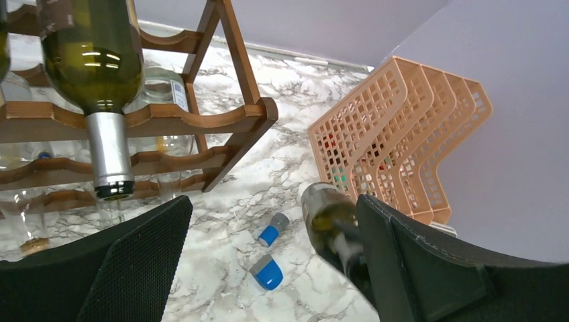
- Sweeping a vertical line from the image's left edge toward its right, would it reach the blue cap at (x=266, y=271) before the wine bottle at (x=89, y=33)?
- no
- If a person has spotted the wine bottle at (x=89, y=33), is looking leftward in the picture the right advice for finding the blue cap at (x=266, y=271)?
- no
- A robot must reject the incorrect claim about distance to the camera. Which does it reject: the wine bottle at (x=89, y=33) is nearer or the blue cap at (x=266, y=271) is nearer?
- the blue cap is nearer
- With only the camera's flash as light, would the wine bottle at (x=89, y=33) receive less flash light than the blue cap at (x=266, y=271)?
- no
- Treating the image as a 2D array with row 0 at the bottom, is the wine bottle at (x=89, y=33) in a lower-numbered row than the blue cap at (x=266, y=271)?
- no
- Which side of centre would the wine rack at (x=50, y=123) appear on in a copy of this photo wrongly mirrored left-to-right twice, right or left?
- left
